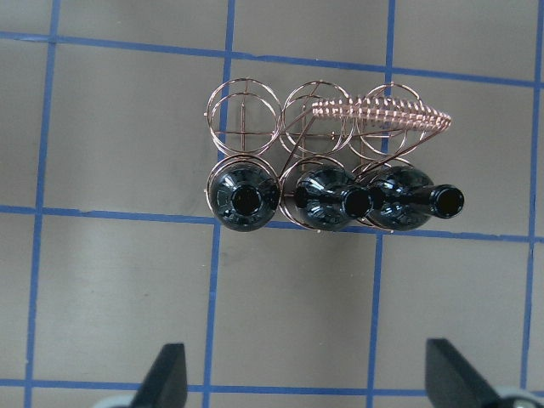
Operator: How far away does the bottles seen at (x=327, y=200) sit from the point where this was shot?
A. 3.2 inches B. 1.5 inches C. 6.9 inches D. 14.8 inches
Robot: D
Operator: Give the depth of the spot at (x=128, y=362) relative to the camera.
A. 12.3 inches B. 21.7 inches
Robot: B
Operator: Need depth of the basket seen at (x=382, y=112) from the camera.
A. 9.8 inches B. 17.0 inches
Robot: A
